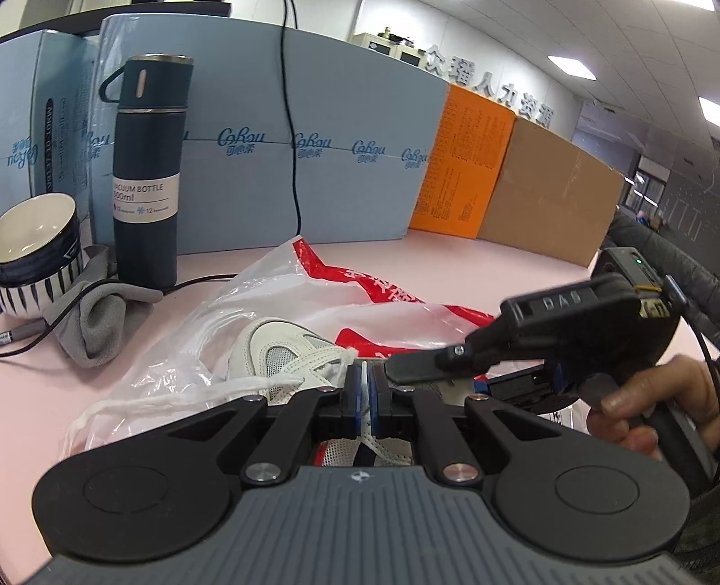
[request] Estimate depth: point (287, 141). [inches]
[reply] 14.2 in
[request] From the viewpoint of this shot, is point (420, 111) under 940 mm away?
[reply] yes
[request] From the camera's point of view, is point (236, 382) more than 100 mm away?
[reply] yes
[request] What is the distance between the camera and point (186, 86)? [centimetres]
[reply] 21.5 cm
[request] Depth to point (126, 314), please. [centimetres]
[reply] 23.2 cm
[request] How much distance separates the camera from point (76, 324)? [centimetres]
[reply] 17.9 cm
